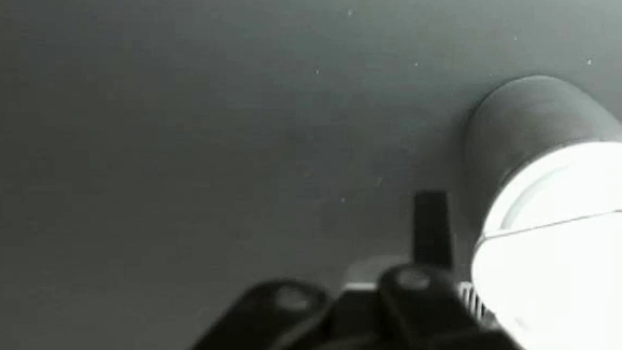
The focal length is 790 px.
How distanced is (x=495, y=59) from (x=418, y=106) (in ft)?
0.19

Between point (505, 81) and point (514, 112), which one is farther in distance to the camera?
point (505, 81)

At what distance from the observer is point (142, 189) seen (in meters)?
0.56

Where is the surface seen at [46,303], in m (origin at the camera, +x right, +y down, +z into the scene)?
(-0.183, 0.090, 0.591)

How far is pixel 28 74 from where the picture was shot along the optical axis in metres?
0.56

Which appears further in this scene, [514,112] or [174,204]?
[174,204]

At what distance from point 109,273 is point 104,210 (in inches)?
1.77

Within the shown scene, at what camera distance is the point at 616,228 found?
0.894 ft

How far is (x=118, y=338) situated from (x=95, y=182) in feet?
0.37

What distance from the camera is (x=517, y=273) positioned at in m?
0.28

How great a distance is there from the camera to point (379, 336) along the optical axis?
0.12 m

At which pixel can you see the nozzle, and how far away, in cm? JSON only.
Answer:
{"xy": [584, 291], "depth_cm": 27.8}

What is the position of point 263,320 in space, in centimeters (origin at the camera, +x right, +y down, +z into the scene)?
(-0.6, 2.1, 11.5)

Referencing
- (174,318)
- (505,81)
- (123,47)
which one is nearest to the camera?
(505,81)

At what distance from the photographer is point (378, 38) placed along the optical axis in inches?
20.05

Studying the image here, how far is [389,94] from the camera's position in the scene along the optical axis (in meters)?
0.52

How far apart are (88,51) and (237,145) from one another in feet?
0.38

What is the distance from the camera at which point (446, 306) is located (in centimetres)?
11.7
